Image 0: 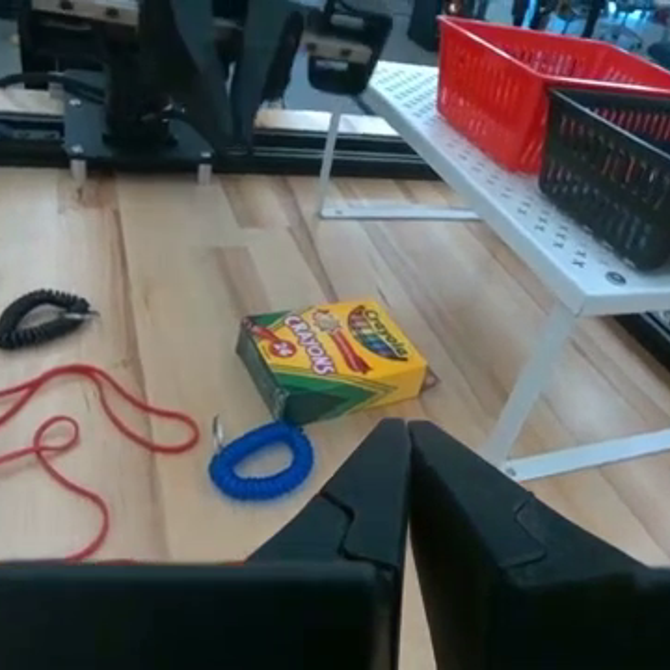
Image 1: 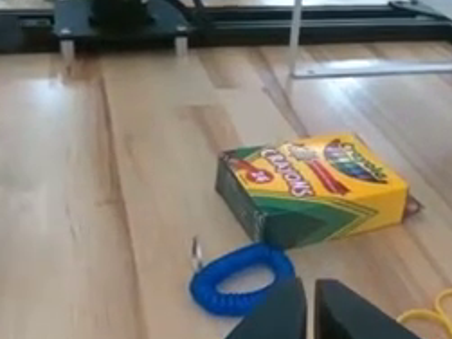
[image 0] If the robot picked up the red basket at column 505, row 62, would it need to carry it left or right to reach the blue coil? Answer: left
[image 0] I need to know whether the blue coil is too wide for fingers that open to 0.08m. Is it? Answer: no
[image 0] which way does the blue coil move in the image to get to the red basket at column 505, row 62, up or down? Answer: up
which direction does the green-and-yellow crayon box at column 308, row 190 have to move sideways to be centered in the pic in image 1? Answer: left
